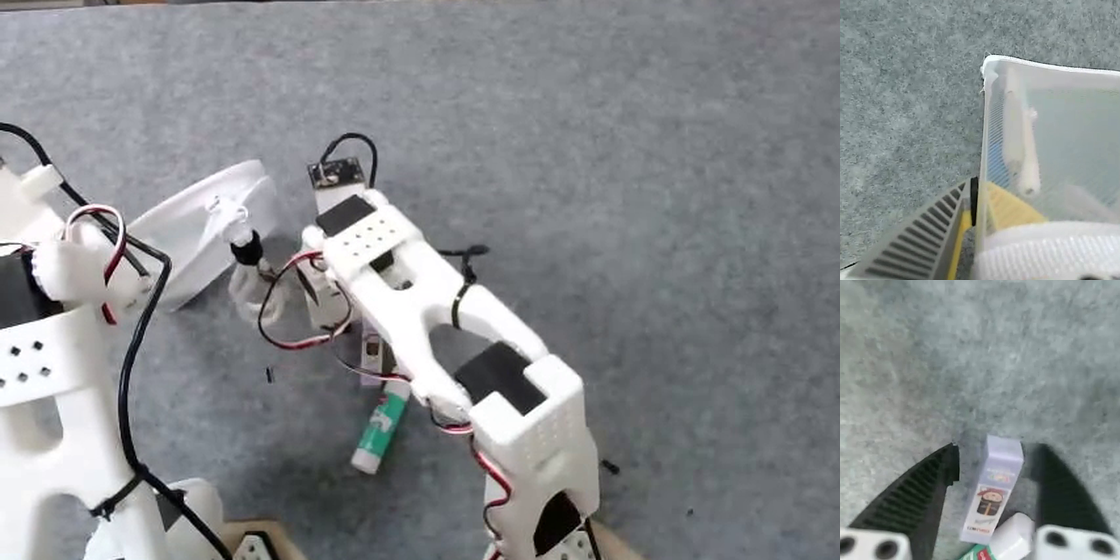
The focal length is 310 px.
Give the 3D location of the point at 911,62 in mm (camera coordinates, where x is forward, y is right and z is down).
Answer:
(241, -53, -60)

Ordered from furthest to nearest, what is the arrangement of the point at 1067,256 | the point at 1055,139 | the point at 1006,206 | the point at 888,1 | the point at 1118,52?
the point at 1118,52, the point at 888,1, the point at 1055,139, the point at 1006,206, the point at 1067,256

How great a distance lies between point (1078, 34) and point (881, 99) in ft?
0.55

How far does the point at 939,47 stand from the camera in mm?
241

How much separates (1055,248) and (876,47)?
217mm

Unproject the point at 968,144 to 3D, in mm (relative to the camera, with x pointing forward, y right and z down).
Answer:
(260, -10, 4)

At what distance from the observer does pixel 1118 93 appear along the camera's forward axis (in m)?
0.21

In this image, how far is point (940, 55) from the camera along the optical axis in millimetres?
242

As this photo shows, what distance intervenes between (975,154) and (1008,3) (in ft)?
0.40

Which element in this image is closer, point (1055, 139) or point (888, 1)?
point (1055, 139)

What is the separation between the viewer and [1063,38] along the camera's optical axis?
9.76 inches

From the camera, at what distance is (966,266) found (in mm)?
224

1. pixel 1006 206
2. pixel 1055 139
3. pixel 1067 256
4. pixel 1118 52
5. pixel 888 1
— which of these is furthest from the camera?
pixel 1118 52

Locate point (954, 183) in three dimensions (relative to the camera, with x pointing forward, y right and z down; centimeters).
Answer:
(26.5, -2.2, 3.7)

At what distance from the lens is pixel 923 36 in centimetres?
23.8

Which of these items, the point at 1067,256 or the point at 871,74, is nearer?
the point at 1067,256

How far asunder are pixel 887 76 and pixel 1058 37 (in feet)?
0.46

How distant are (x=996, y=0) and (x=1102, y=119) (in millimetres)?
121

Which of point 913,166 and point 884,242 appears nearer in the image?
point 884,242

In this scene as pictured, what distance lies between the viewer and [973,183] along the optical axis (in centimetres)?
10.7

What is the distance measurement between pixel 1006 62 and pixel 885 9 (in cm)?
9.8

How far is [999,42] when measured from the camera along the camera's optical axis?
24.4 cm

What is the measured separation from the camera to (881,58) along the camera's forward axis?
23.8 cm
